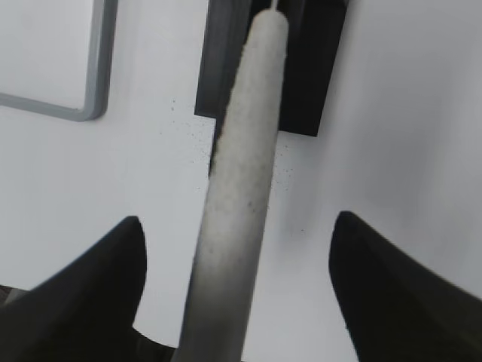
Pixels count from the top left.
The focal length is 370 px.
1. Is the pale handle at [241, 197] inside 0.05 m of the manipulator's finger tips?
yes
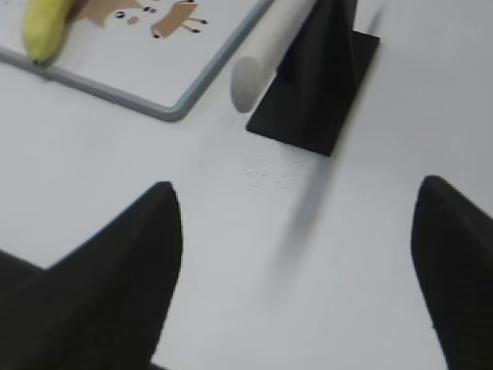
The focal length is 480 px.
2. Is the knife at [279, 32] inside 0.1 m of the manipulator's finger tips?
no
